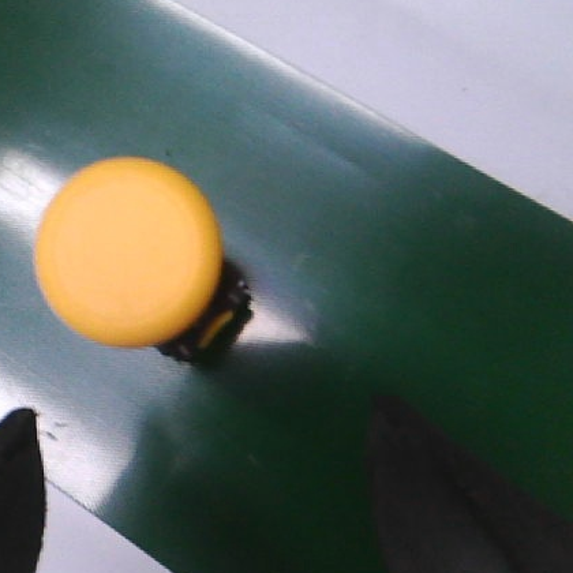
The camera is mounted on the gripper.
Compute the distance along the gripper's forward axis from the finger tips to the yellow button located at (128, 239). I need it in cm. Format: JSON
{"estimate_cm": 2.4}

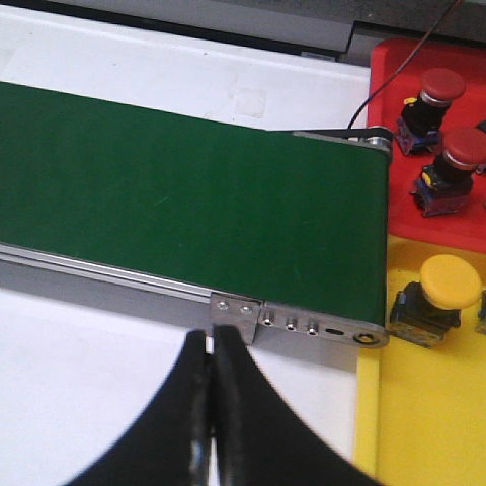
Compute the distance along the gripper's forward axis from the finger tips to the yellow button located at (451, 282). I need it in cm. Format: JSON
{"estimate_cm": 18.7}

